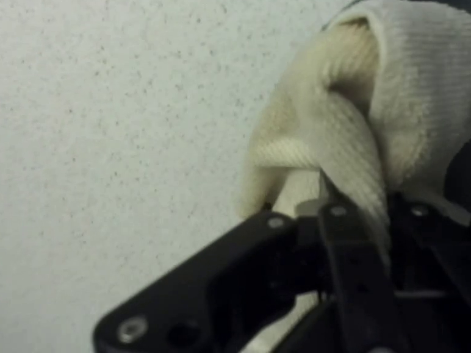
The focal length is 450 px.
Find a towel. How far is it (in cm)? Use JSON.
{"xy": [384, 99], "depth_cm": 14.2}
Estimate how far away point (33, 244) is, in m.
0.348
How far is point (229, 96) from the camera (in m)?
0.248
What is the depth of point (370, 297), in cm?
8.6
